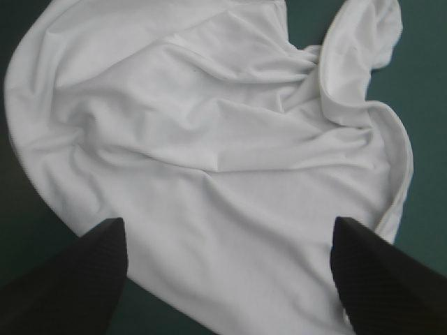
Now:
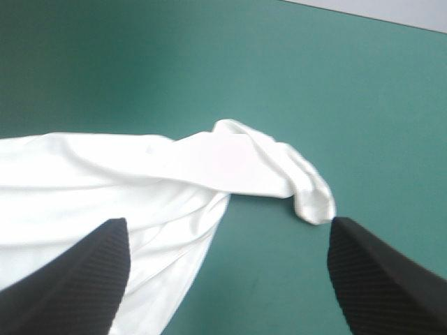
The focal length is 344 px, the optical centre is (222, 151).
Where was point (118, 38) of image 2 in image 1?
out of view
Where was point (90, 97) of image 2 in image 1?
out of view
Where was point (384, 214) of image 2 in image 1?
out of view
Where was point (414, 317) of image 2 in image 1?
on the gripper
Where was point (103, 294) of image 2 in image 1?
on the gripper
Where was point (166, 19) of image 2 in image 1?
out of view
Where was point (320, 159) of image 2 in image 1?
out of view
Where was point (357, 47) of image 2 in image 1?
out of view
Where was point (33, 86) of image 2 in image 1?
out of view
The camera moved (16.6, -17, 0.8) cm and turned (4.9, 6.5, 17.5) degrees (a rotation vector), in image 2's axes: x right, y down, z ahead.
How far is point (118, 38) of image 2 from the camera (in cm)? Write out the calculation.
In image 1: out of view, so can't triangulate
Estimated depth ≈ 45.9 cm
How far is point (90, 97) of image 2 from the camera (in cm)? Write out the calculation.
In image 1: out of view, so can't triangulate
Estimated depth ≈ 43.1 cm
